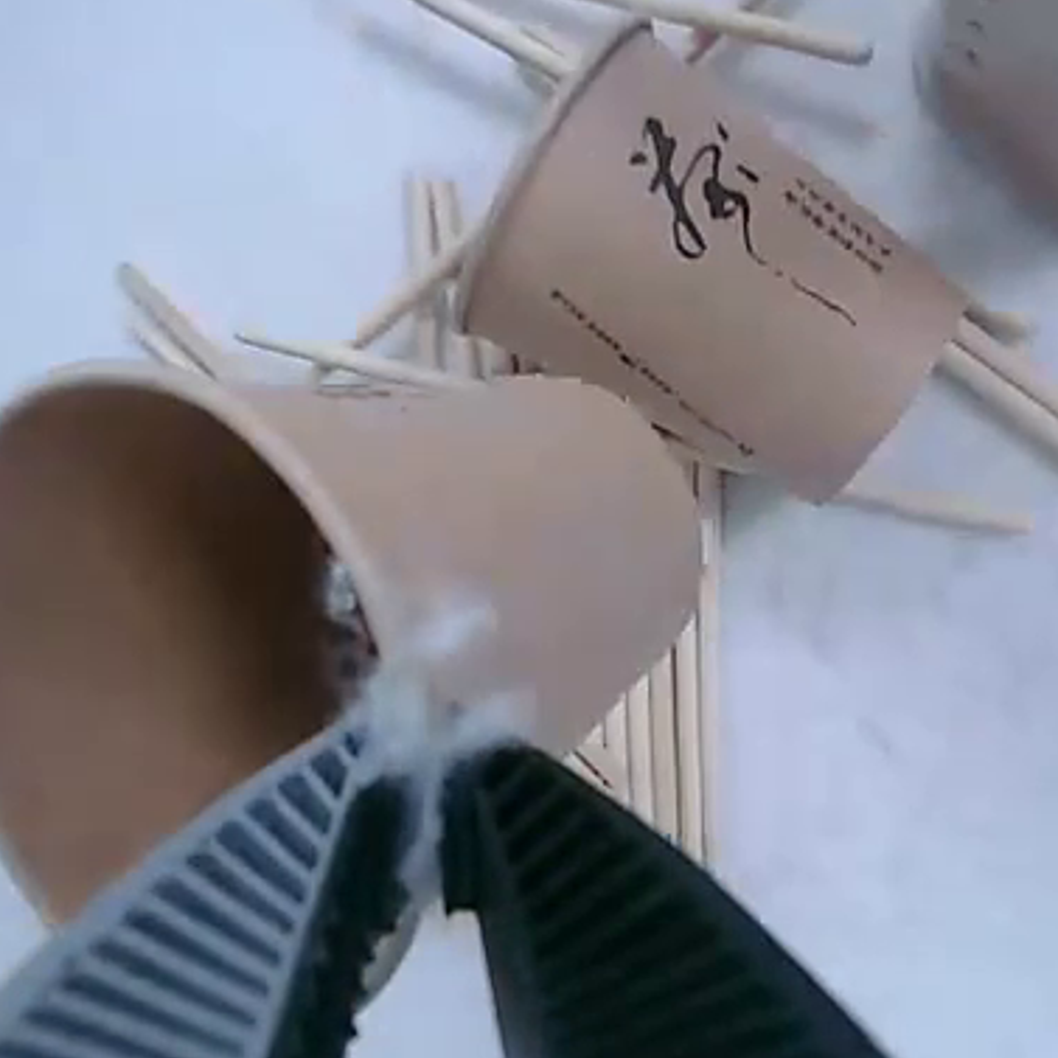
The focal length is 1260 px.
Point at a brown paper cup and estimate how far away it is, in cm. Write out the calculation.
Position in the image: (669, 253)
Endpoints: (523, 159), (909, 399)
Size in the image = √((909 − 523)² + (399 − 159)²) = 455 px
Actual size ≈ 8.5 cm
Depth = focal length × actual size / size in the image = 1260 × 8.5 / 455 = 23.5 cm
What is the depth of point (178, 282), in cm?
34.9
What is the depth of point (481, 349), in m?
0.319
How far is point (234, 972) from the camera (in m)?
0.094
